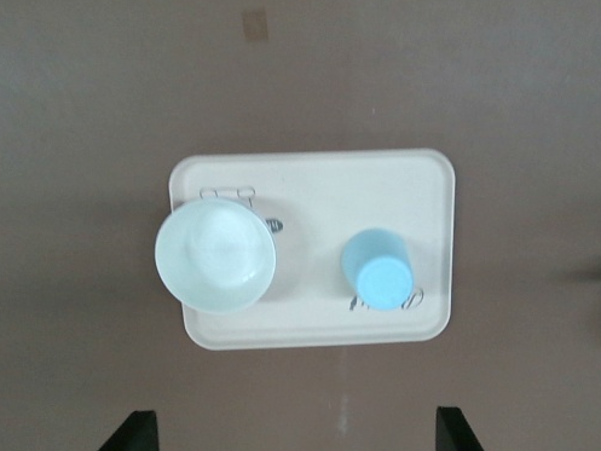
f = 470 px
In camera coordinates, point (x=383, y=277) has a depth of 43.8 cm.
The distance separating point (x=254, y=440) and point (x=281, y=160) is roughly 35.0 cm.
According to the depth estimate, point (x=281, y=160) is 50.7 cm from the camera.
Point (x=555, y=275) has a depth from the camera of 53.0 cm.
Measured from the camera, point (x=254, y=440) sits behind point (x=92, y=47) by 9.5 cm.
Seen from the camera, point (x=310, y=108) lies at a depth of 49.6 cm.
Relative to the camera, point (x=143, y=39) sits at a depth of 48.5 cm.
